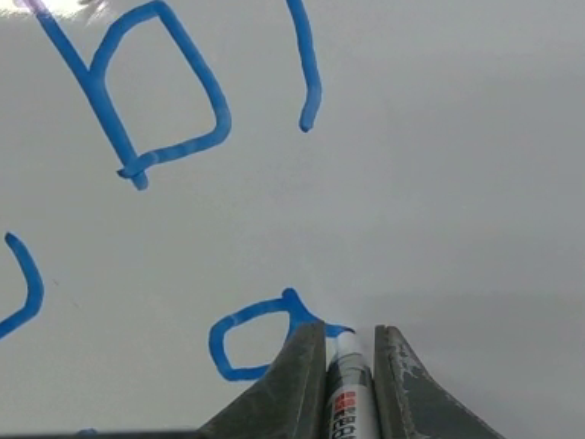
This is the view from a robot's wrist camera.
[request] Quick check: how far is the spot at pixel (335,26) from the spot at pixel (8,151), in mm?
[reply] Around 84mm.
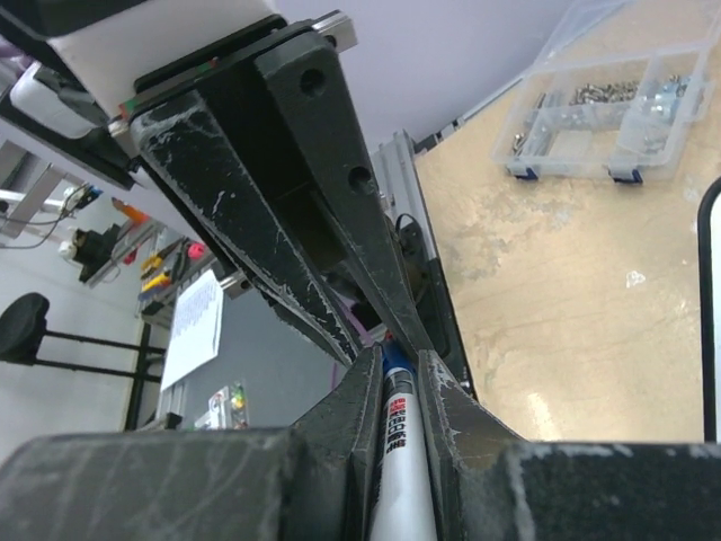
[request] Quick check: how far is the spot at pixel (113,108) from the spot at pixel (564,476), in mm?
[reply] Around 158mm.
